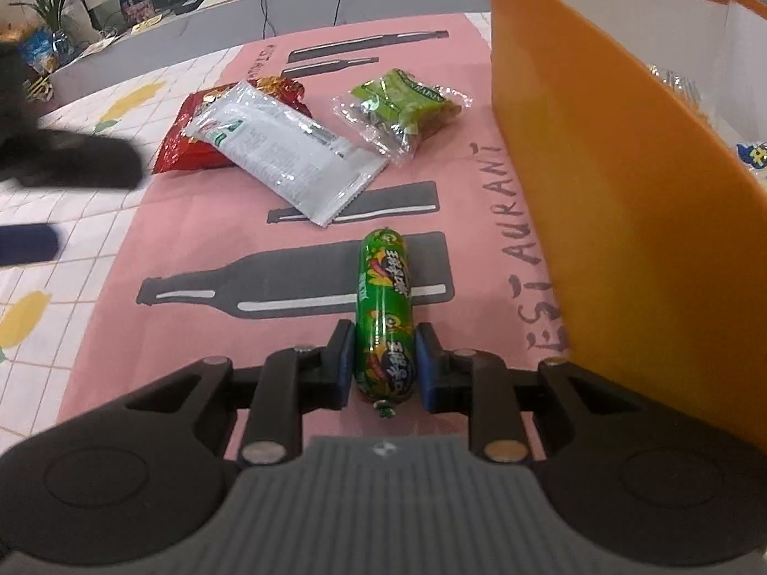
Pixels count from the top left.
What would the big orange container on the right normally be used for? Holding or storing items
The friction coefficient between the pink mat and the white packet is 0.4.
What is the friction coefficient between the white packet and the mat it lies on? It is 0.4
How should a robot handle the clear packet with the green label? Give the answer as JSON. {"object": "clear packet with green label", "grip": "gentle pinch", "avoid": "crushing the contents or tearing the wrapper"}
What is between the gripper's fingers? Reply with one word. Sausage
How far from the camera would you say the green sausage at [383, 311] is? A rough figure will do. 5 inches
